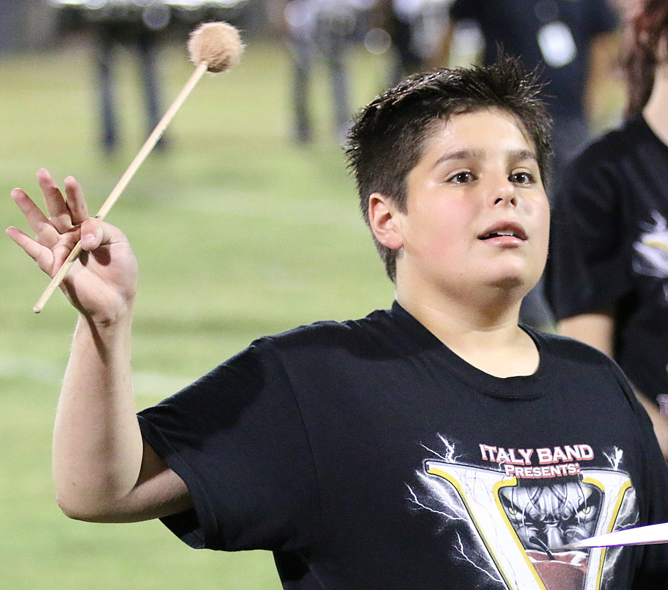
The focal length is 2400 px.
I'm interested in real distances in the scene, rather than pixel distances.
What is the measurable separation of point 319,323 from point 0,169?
16.8 metres

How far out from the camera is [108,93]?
68.6 ft

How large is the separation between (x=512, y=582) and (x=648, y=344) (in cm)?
165

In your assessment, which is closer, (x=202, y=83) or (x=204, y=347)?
(x=204, y=347)

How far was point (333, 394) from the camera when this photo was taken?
332 centimetres

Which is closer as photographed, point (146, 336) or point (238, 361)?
point (238, 361)

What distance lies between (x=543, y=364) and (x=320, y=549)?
60 cm

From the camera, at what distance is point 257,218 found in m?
17.2

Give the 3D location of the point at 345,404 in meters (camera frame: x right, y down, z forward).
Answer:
(0.02, 0.15, 3.32)

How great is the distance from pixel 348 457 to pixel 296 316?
8.75 m

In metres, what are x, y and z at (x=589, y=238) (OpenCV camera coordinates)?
(0.52, -0.12, 4.93)

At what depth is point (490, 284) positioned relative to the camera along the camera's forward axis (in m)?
3.50

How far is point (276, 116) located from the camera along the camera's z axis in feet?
88.8

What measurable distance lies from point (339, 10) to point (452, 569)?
64.2ft

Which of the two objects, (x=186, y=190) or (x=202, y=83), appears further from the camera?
(x=202, y=83)

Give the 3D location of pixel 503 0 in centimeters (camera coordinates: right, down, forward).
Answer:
(84, -145, 1186)

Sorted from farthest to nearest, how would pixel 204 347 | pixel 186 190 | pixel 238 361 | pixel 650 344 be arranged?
1. pixel 186 190
2. pixel 204 347
3. pixel 650 344
4. pixel 238 361

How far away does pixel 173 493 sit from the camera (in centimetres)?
310

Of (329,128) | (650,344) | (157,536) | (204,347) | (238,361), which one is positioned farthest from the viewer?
(329,128)

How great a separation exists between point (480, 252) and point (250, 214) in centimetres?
1394

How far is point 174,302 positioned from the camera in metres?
12.9

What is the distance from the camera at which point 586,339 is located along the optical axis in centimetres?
496

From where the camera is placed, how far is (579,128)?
468 inches
